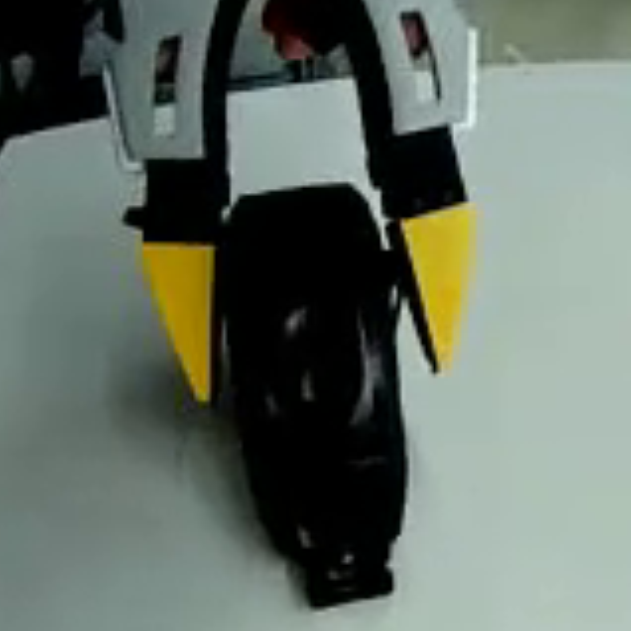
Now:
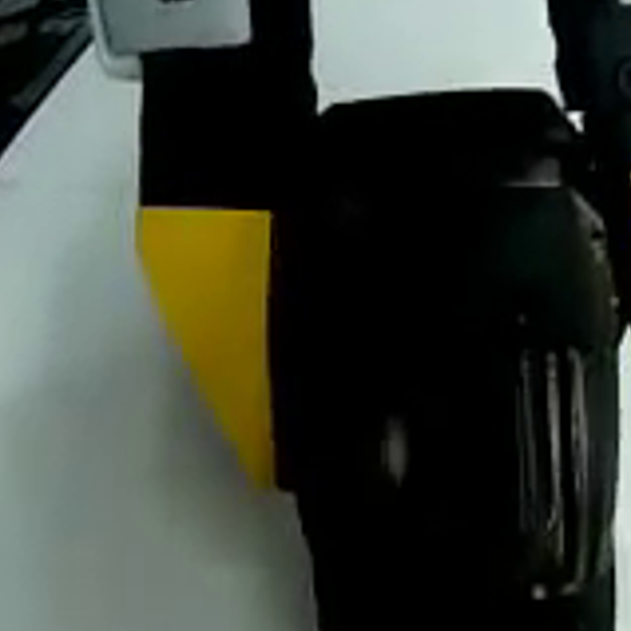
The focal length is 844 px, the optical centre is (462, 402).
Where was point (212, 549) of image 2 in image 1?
[170, 476]
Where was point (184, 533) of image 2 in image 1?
[150, 469]
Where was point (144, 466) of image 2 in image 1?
[115, 436]
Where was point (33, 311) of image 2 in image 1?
[8, 353]
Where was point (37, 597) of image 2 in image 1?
[53, 517]
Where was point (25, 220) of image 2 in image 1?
out of view
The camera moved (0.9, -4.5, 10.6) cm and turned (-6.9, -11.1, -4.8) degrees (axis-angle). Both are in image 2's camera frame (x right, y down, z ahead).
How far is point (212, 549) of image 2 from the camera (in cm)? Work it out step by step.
Same point in image 1: (170, 476)
Lens distortion: too large to triangulate
Depth by eye ≈ 16.8 cm
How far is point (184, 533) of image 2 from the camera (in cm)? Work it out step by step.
Same point in image 1: (150, 469)
Lens distortion: too large to triangulate
Depth by eye ≈ 17.0 cm
